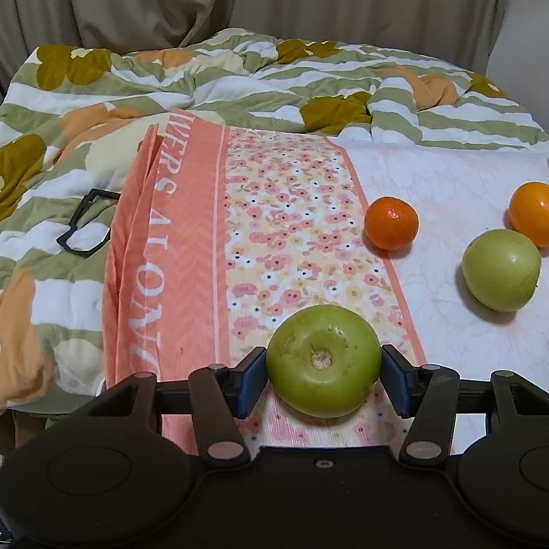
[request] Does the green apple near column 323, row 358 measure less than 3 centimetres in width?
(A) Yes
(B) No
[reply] B
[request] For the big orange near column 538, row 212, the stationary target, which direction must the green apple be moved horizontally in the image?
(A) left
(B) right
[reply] B
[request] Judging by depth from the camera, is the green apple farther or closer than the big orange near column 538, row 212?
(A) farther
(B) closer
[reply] B
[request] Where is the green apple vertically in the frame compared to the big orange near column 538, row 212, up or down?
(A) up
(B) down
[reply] B
